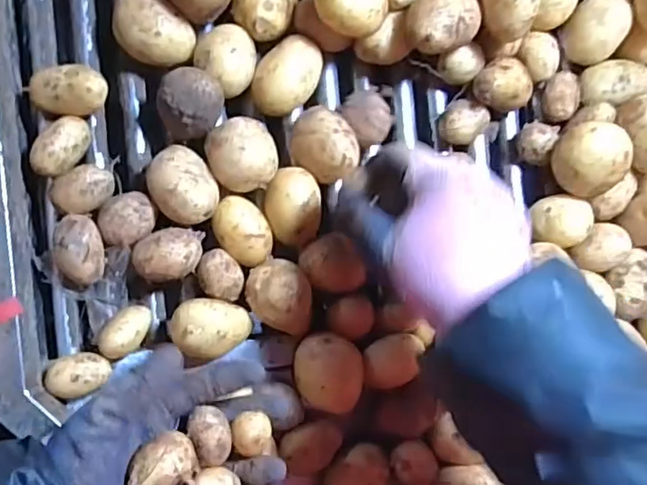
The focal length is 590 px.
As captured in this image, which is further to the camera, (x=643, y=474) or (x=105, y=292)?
(x=105, y=292)

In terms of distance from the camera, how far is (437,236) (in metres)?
0.334

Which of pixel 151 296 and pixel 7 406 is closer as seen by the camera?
pixel 7 406

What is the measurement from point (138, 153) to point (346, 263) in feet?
0.585

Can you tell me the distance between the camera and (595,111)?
511 millimetres

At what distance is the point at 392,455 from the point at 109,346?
227 mm

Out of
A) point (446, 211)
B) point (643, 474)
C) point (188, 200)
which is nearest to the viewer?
point (643, 474)

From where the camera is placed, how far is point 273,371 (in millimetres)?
443

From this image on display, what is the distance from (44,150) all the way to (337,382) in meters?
0.260

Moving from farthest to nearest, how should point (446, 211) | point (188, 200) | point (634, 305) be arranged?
point (634, 305), point (188, 200), point (446, 211)

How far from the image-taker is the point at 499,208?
1.158 feet

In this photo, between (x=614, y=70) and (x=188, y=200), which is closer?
(x=188, y=200)

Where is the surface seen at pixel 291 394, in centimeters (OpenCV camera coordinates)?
(-2.5, 11.4, 43.3)

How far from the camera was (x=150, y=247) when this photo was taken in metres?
0.400

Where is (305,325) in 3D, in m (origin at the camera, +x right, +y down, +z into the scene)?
(-0.014, 0.061, 0.429)

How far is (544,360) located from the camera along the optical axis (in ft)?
0.941

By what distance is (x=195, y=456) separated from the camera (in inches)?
13.27

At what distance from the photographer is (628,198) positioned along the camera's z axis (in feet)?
1.686

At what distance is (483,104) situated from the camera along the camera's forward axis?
494mm

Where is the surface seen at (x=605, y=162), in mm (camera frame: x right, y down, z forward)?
(207, -56, 480)

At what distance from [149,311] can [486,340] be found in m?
0.242

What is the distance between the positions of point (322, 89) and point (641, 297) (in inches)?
11.98

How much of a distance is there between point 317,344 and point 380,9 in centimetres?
23.9
